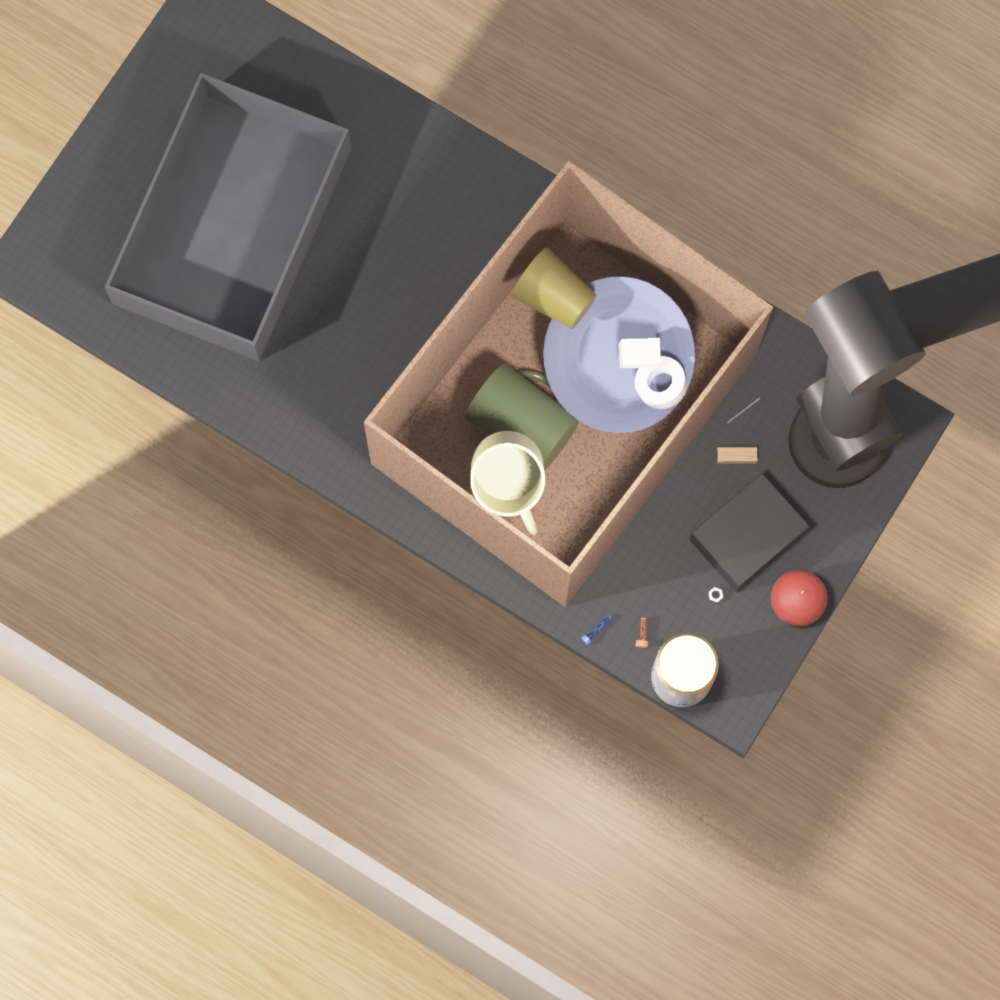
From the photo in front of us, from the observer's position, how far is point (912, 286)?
9.960 feet

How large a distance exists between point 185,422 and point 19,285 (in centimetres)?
65.6

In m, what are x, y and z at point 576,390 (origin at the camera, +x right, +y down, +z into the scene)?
(0.093, -0.134, 3.536)

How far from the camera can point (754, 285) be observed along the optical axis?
4303 mm

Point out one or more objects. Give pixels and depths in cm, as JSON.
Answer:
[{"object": "plate", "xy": [596, 355], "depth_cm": 353.3}]

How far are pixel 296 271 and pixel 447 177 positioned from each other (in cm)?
22.8

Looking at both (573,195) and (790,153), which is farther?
(790,153)

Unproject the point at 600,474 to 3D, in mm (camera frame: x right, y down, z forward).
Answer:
(124, -32, 3583)

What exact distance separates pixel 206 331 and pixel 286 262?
0.15 metres

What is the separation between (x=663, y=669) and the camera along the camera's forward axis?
11.232 ft

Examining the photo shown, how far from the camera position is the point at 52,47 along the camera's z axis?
437.7cm

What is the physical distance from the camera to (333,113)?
368.4 centimetres

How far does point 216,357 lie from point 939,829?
128.6 centimetres

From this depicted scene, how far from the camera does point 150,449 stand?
424.6 cm

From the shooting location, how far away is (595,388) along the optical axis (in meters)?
3.54

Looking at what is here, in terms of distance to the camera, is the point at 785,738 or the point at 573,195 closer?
the point at 573,195

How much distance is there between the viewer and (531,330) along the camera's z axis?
3621 mm

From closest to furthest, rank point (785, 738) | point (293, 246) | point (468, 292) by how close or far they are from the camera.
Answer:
1. point (468, 292)
2. point (293, 246)
3. point (785, 738)
